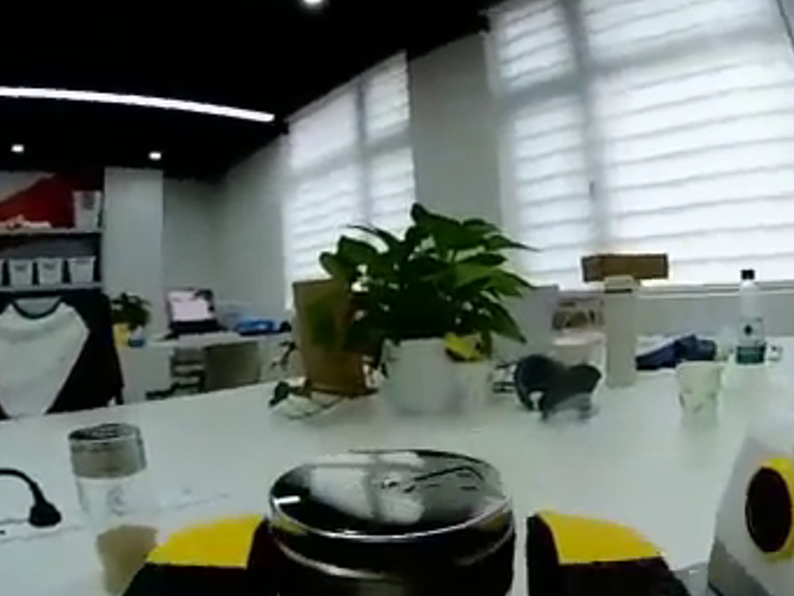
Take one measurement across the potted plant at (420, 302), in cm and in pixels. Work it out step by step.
Physical size: about 31.2 cm
Edges: (364, 352), (501, 232)
Size in pixels = sqrt((501 - 364)^2 + (352 - 232)^2) = 182 px
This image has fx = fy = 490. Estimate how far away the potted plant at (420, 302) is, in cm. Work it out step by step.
Depth = focal length * physical size / size in pixels = 490 * 31.2 / 182 = 84.0 cm
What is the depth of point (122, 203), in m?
4.48
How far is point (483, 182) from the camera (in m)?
2.72
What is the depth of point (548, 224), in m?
2.46
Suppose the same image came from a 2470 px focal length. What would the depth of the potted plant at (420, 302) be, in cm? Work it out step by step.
Depth = focal length * physical size / size in pixels = 2470 * 31.2 / 182 = 423.4 cm
